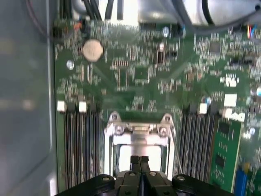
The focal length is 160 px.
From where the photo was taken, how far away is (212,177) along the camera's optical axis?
16.9 centimetres

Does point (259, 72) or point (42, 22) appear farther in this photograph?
point (259, 72)

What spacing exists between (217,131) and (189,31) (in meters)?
0.105

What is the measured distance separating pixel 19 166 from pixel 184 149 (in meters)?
0.153

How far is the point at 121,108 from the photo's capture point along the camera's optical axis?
6.70 inches

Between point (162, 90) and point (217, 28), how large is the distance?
0.078 meters

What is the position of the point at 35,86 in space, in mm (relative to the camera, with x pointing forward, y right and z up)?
(136, -80, 11)

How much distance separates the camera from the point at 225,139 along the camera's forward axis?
0.155 metres

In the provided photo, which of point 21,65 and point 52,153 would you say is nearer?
point 21,65

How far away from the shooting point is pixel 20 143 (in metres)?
0.119

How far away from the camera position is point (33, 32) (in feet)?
0.429

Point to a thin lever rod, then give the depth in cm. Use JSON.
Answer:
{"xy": [176, 151], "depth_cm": 17.5}

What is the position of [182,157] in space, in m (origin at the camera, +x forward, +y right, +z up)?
(0.177, 0.058, -0.063)

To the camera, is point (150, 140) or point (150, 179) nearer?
point (150, 179)

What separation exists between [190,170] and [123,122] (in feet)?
0.307

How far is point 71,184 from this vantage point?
0.591 ft

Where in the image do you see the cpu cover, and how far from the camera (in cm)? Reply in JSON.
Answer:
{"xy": [140, 139], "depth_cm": 16.8}

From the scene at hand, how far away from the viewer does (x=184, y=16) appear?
0.124 meters

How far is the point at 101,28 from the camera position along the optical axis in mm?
159
